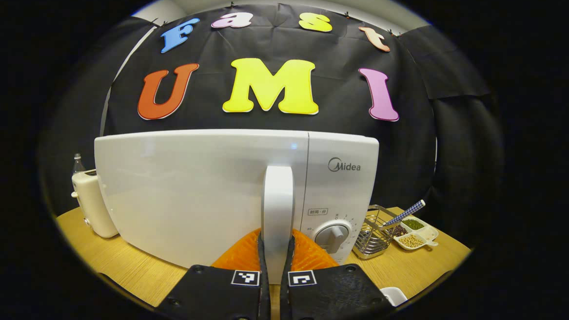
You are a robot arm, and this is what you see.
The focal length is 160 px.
what is distance of pixel (186, 64) to the camera
Roughly is fine. -> 18 inches from the camera.
Which object has the greater depth, pixel (196, 230) or pixel (279, 105)? -> Pixel (279, 105), I'd say.
depth of pixel (296, 200)
Roughly is fine. -> About 5 inches.
camera to pixel (261, 71) distance pls
Roughly is fine. -> It's roughly 20 inches from the lens.
How far away does pixel (324, 196) sit from the point where this was shot? Roughly is fine. -> I'd say 5 inches.
